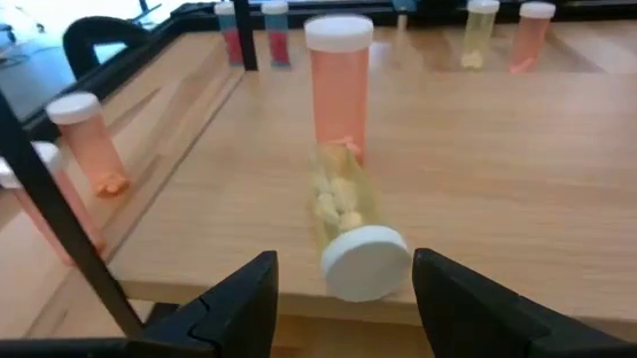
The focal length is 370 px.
the orange bottle at 340,90 grasp width: 2.3cm
the orange bottle at 340,90 distance from lens: 14.9cm
length (the orange bottle at 340,90): 5.0cm
